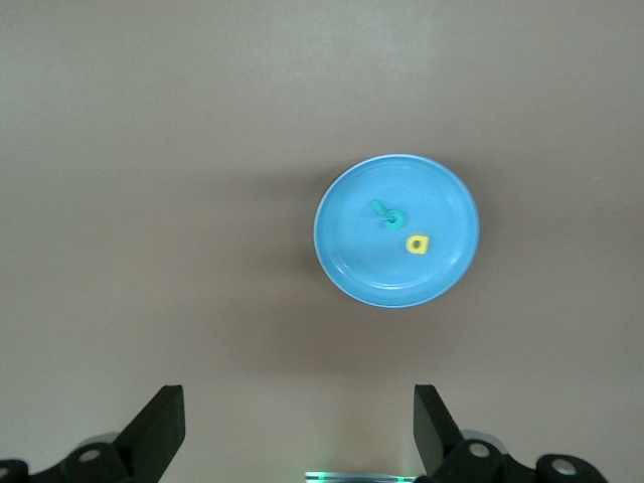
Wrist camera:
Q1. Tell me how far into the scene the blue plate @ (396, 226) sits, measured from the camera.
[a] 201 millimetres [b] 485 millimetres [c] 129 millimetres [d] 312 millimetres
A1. [b] 485 millimetres

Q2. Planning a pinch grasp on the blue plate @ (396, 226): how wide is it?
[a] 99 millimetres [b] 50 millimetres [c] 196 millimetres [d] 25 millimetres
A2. [c] 196 millimetres

